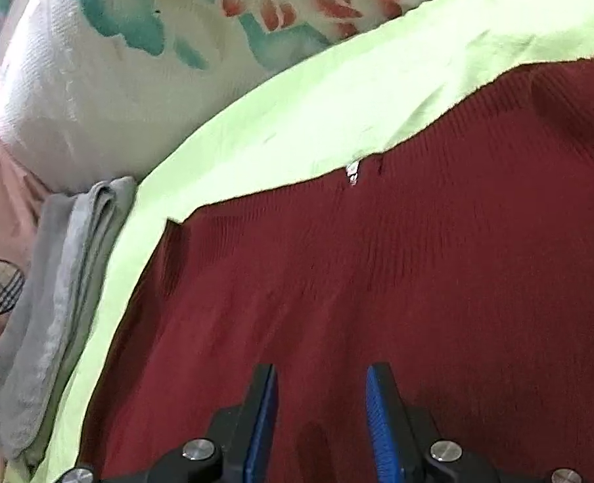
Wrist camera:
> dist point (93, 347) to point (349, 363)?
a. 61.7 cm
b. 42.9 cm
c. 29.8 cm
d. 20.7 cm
b. 42.9 cm
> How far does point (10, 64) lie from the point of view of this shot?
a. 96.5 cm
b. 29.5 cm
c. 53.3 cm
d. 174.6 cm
c. 53.3 cm
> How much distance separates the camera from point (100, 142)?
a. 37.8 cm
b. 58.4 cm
b. 58.4 cm
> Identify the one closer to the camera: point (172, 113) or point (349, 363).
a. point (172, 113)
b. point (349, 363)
b. point (349, 363)
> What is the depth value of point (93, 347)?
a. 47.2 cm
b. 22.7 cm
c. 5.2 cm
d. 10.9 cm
a. 47.2 cm
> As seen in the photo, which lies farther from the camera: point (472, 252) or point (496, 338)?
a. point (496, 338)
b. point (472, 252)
b. point (472, 252)
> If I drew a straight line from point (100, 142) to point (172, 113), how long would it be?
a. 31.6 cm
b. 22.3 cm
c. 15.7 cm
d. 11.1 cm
c. 15.7 cm
